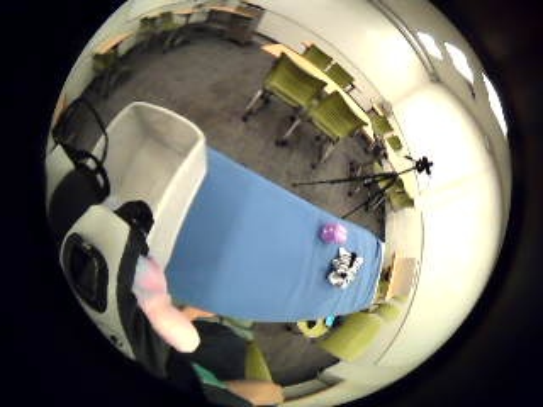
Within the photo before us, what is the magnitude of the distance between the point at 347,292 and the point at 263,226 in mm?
623

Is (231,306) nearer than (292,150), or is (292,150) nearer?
(231,306)

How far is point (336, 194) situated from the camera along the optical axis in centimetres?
181.4

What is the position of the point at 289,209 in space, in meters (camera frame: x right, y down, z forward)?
(0.051, 0.051, 0.476)

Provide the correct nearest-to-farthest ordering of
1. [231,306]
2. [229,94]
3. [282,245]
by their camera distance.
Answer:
[231,306], [282,245], [229,94]

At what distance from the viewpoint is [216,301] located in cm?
27.4

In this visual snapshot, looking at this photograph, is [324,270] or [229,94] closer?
[324,270]

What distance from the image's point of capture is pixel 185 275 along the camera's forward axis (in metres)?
0.261

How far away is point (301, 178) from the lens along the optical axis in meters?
1.533

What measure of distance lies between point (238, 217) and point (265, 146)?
1232 mm

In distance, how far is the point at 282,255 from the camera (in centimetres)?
41.6

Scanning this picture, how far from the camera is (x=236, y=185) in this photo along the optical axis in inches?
15.86

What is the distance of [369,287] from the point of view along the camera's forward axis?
62.2 cm

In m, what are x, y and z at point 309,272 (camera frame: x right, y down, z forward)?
(0.135, 0.304, 0.453)

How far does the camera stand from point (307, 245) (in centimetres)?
48.0

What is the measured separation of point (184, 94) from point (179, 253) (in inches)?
70.87

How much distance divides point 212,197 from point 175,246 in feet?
0.587

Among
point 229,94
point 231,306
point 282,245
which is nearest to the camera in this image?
point 231,306

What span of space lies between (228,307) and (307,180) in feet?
4.909

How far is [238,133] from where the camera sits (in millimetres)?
1297

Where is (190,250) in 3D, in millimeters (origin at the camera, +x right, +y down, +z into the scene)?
(-230, 148, 290)

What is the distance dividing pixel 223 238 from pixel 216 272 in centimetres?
10.0

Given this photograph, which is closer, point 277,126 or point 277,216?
point 277,216
